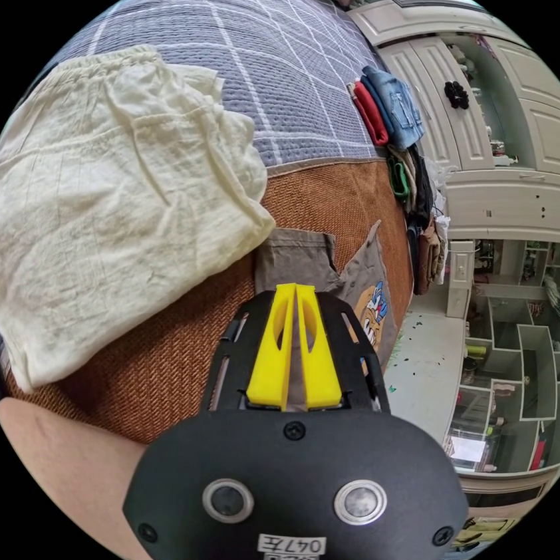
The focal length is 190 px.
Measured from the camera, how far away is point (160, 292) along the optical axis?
20.1 cm

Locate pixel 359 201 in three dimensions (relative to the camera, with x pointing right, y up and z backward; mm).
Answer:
(314, 320, -670)

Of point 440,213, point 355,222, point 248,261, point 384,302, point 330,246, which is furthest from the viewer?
point 440,213

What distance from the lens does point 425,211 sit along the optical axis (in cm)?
109.9

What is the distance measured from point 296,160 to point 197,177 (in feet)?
0.970

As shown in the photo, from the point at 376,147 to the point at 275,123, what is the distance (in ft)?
2.774

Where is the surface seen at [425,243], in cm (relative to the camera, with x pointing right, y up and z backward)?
(113.2, 30.2, -116.5)

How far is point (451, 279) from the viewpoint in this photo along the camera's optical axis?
6.877 ft

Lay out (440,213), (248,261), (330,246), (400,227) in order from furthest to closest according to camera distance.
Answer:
(440,213), (400,227), (330,246), (248,261)

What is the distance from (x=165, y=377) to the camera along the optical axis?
233 millimetres

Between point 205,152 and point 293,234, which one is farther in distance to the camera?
point 293,234

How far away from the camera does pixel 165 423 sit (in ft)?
0.729

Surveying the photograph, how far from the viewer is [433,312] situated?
2.783 meters

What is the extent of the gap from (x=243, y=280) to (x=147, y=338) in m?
0.190

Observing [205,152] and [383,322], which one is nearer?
[205,152]

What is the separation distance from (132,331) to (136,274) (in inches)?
3.53

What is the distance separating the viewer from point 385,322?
888mm

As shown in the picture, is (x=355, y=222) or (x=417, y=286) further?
(x=417, y=286)

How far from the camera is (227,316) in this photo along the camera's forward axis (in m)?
0.319

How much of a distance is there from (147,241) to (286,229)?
279 millimetres

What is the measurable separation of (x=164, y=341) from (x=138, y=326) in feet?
0.146

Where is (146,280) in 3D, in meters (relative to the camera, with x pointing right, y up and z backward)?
(-0.156, 0.000, -0.188)

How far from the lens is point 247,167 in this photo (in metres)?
0.282
